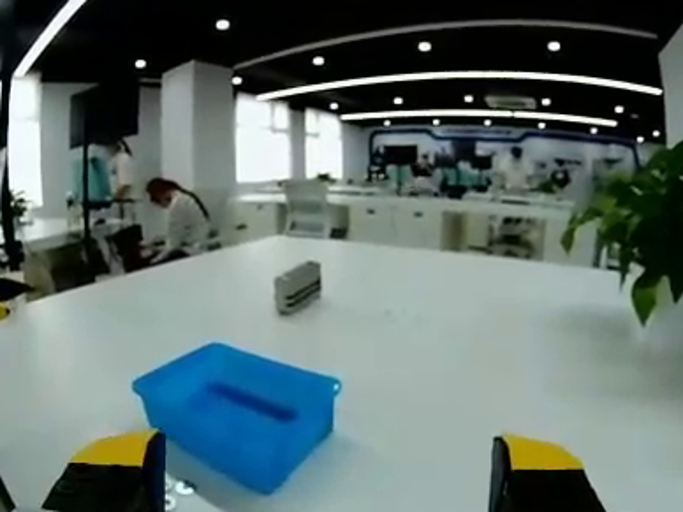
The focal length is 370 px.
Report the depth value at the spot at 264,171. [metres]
Roughly 5.366m from the viewpoint.
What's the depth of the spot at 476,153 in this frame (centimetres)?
I'd estimate 512.9cm.
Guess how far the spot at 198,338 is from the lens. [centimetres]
Depth: 51.6cm.
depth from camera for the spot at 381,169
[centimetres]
About 555.5cm from the camera.
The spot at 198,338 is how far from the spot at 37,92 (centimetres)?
Around 459.4cm.
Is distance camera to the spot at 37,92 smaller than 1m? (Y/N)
N
